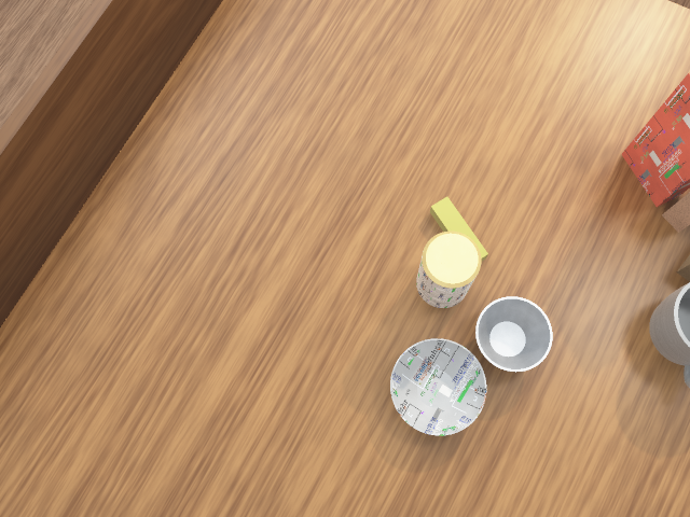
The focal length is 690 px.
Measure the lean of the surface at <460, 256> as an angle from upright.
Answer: 90°
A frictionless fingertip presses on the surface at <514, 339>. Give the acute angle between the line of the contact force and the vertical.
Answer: 0°
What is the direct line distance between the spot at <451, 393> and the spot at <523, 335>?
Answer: 0.12 m
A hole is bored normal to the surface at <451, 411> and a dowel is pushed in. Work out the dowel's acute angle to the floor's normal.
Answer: 41°
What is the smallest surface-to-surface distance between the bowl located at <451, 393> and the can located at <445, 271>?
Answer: 0.04 m
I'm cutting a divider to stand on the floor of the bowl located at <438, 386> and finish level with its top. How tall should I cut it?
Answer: 0.03 m
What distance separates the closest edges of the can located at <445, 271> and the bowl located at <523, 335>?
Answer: 0.03 m
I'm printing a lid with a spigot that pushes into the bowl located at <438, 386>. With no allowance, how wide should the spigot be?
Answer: 0.11 m
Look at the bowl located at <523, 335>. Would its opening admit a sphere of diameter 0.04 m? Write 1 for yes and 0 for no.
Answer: 1
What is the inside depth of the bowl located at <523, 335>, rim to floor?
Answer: 0.04 m
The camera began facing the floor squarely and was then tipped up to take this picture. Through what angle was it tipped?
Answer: 16°
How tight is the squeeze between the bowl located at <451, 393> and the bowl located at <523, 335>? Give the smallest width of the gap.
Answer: 0.01 m
